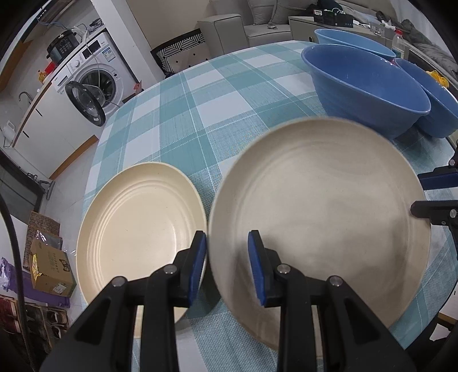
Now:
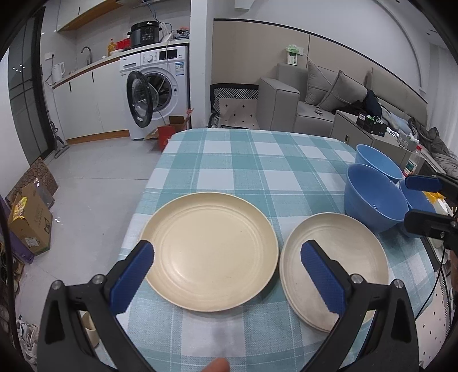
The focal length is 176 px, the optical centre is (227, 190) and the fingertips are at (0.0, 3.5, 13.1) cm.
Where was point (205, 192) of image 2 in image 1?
[121, 171]
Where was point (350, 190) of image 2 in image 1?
[323, 79]
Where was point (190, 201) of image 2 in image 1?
[108, 192]
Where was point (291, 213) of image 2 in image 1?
[240, 147]
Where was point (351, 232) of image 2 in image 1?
[348, 144]
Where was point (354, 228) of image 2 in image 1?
[353, 138]
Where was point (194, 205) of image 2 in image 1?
[114, 196]
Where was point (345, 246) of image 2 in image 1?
[344, 172]
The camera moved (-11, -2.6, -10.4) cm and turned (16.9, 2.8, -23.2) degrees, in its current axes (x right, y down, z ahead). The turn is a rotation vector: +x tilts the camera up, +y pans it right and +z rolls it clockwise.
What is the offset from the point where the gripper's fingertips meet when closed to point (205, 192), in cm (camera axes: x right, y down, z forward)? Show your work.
In image 1: (121, 171)
Lens distortion: too large to triangulate
Depth ≈ 30.7 cm
Right of the camera = (x - centre x) × depth / focal length = (205 - 227) × 30.7 / 176 = -3.8 cm
Down from the camera = (y - centre y) × depth / focal length = (192 - 190) × 30.7 / 176 = 0.3 cm
Offset = (right, down, depth) - fingertips = (-3.8, 0.3, 30.7) - (0.0, 3.5, 13.1) = (-3.8, -3.2, 17.6) cm
Would the fingertips close on that exact spot? no
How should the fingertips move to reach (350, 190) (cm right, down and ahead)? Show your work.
In image 1: (323, 79)
Lens distortion: too large to triangulate
Depth ≈ 25.3 cm
Right of the camera ≈ 21.6 cm
Down from the camera ≈ 0.0 cm
Offset = (right, down, depth) - fingertips = (21.6, 0.0, 25.3) - (0.0, 3.5, 13.1) = (21.6, -3.5, 12.2) cm
Would the fingertips close on that exact spot? no
